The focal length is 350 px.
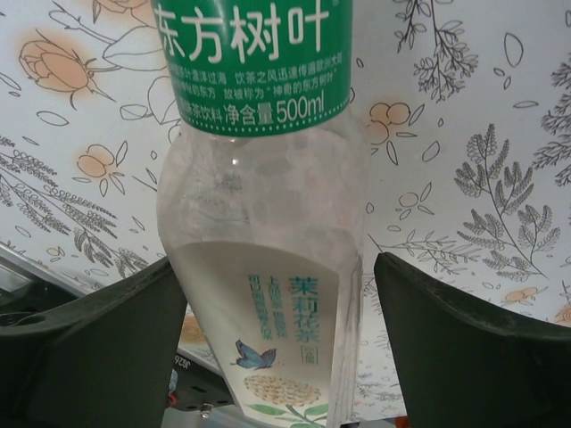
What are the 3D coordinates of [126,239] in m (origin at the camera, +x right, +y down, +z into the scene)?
(-0.077, 0.013, 0.166)

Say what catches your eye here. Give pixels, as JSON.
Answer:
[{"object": "green band", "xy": [254, 62]}, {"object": "slim clear plastic bottle", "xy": [260, 224]}]

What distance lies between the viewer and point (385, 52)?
4.04 inches

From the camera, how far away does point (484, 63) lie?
104 millimetres

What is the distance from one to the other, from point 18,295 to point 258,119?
212 millimetres

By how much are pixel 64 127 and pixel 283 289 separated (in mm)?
97

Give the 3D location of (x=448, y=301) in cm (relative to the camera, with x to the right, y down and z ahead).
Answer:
(4.1, 2.3, 9.0)

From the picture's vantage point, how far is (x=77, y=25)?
9.9 centimetres

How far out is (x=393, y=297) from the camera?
0.12m

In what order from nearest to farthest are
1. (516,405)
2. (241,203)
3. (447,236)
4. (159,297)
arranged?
(516,405)
(241,203)
(159,297)
(447,236)

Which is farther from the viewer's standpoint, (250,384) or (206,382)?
(206,382)

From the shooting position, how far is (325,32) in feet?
0.21

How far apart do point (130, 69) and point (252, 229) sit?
68 millimetres

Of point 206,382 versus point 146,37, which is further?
point 206,382

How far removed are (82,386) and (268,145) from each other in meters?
0.06

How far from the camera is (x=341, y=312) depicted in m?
0.10

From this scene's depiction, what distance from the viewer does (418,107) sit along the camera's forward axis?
11.5 cm

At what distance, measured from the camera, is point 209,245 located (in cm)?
8.5
